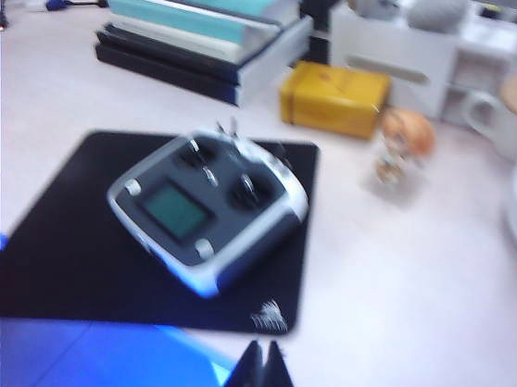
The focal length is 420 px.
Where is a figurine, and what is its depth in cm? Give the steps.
Pixel: (409, 133)
Opposite edges: (401, 177), (411, 111)
Apparent size = sqrt((411 - 401)**2 + (177 - 111)**2) = 67 px
Actual size ~ 7.6 cm
Distance = focal length * actual size / apparent size = 420 * 7.6 / 67 = 47.6 cm
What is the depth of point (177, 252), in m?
0.382
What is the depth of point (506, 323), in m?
0.379
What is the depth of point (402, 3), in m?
0.542
